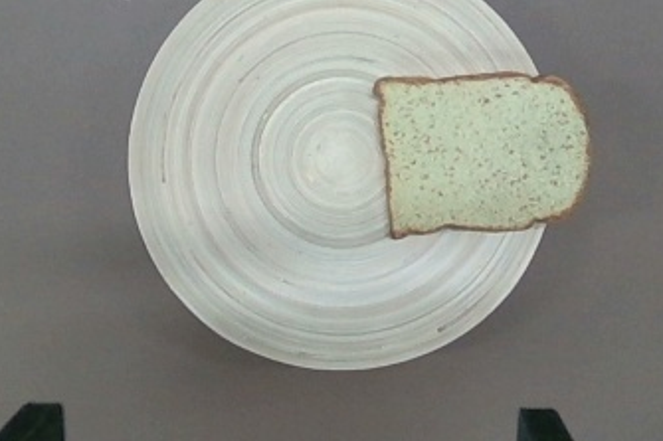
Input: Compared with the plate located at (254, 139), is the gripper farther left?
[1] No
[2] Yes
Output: [1]
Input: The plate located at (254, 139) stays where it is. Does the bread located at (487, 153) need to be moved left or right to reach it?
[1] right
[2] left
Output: [2]
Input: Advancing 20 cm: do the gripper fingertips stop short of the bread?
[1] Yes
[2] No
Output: [1]
